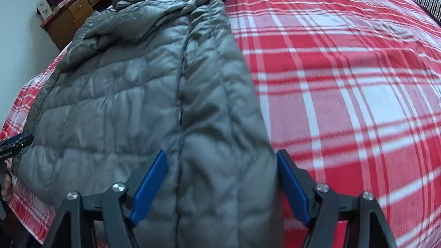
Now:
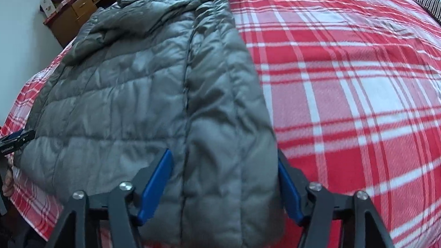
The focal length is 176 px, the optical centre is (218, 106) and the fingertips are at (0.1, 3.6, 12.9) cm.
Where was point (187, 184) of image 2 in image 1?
[181, 202]
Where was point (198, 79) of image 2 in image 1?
[191, 92]
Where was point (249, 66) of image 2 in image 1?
[245, 77]
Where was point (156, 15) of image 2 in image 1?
[150, 20]
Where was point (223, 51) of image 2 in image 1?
[218, 60]
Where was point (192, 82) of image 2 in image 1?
[186, 95]
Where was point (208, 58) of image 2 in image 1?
[202, 68]
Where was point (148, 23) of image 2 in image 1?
[141, 29]
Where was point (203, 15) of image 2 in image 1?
[198, 20]
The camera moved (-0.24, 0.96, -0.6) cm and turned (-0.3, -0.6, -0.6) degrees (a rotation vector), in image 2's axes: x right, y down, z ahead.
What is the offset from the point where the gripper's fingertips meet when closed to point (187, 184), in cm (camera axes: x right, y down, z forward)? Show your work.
Match in image 1: (181, 202)
Lens distortion: too large to triangulate
Estimated depth ≈ 10.0 cm
Right of the camera ≈ -1.9 cm
Down from the camera ≈ 4.8 cm
From the fingertips = (right, down, depth) - fingertips = (-1.9, 4.8, 10.0) - (0.1, 3.6, 12.9) = (-2.0, 1.2, -2.9) cm
Would the fingertips close on that exact spot? maybe
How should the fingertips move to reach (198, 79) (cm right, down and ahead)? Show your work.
Match in image 1: (191, 92)
Lens distortion: small
Corrected for the turn = (191, 92) rotated by (0.3, 0.6, 0.6) degrees = (193, 91)
Parallax in y = 91 - 79 = 12 px
Pixels from centre = 91 - 106 = -15 px
Depth = (focal length × move down - pixels from centre × move ahead) / parallax = (176 × 0.96 - (-15) × (-0.6)) / 12 = (168.96 - 9) / 12 = 159.96 / 12 = 13.3 cm
Right of the camera = (x - centre x) × depth / focal length = (198 - 218) × 13.3 / 176 = -1.5 cm
Down from the camera = (y - centre y) × depth / focal length = (79 - 106) × 13.3 / 176 = -2.0 cm
From the fingertips = (right, down, depth) - fingertips = (-1.5, -2.0, 13.3) - (0.1, 3.6, 12.9) = (-1.6, -5.6, 0.4) cm
Would the fingertips close on that exact spot? no
